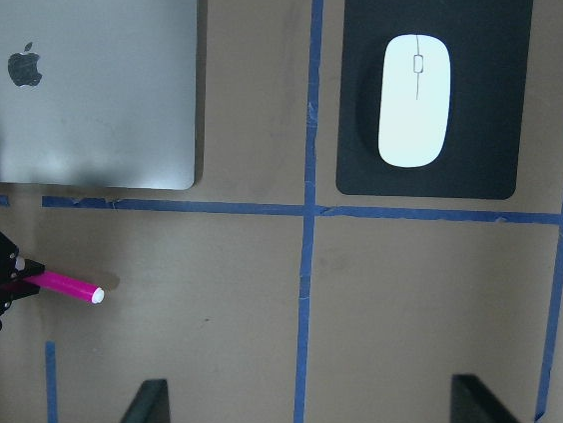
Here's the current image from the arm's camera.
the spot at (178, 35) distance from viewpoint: 0.41 meters
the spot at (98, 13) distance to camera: 0.41 meters
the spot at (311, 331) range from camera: 0.45 meters
